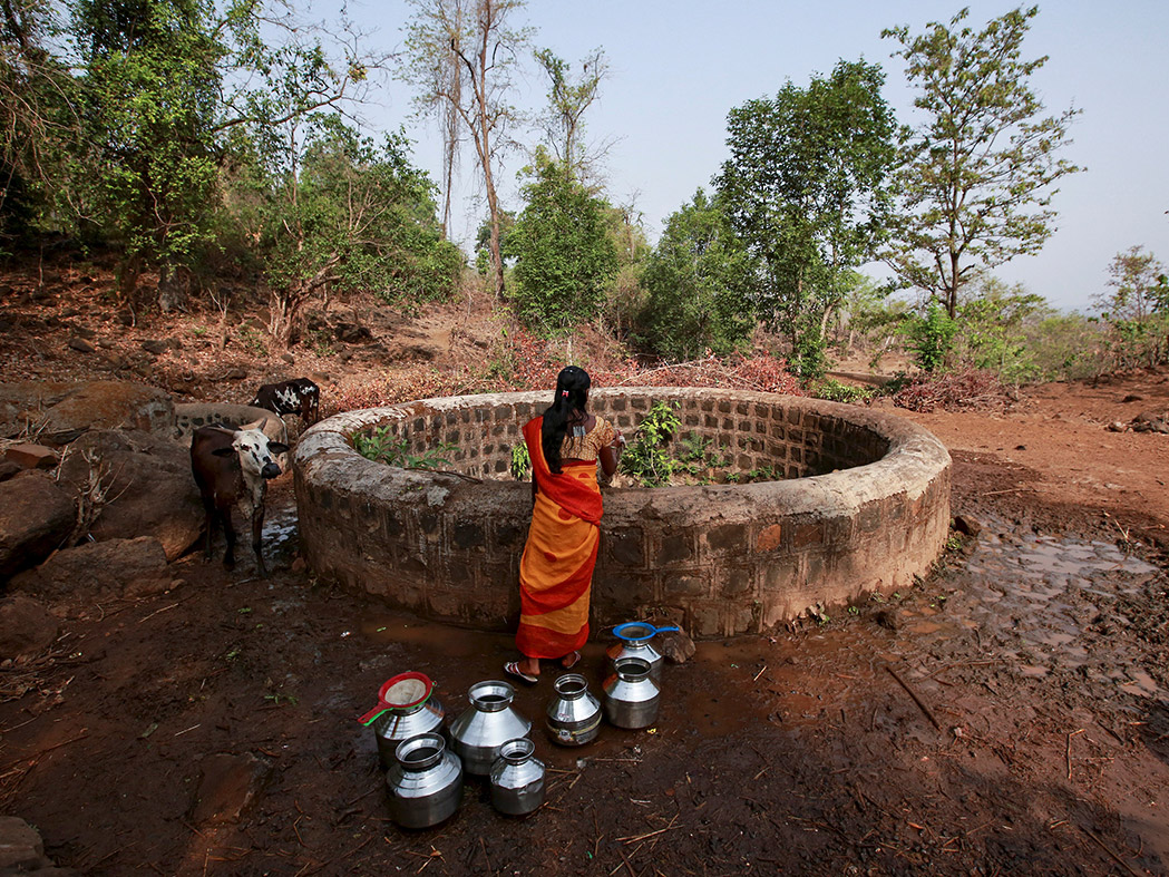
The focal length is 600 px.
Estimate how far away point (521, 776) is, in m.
2.215
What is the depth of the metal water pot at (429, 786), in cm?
216.0
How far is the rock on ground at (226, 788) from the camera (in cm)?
231.6
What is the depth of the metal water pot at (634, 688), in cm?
267.0
